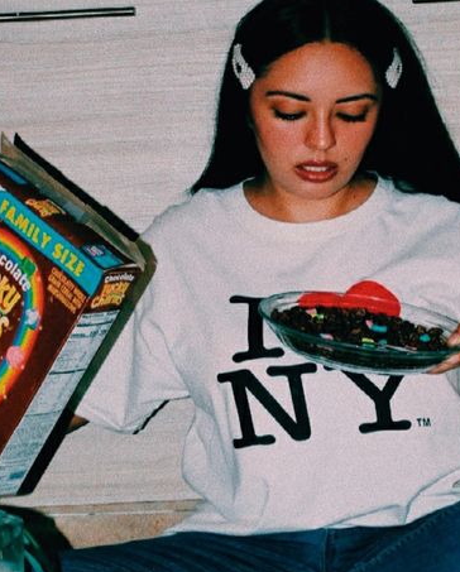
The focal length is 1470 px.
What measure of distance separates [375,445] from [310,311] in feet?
0.57

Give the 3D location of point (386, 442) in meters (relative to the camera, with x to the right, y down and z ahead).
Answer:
(0.15, 0.15, 1.44)

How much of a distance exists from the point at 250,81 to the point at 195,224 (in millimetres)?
161

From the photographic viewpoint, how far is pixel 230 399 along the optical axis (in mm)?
1489

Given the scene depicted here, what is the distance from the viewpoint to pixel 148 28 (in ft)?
5.57

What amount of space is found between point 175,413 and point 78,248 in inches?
20.6

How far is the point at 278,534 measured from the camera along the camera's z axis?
57.2 inches

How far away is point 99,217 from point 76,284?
7cm

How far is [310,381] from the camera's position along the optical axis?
1474 mm

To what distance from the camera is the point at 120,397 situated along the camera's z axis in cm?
154

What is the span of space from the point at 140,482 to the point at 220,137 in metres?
0.43

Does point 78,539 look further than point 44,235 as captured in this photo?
Yes

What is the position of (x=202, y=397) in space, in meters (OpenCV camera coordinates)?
(-0.03, 0.12, 1.52)

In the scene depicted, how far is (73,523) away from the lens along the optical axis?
179 cm

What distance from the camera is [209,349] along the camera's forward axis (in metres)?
1.51

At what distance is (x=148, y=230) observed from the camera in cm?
160

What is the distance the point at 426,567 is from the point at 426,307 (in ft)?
0.88

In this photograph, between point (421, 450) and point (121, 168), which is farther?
point (121, 168)

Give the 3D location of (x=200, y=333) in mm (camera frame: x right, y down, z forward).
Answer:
(-31, 50, 1527)

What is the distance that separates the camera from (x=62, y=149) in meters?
1.72

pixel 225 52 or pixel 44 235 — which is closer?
pixel 44 235
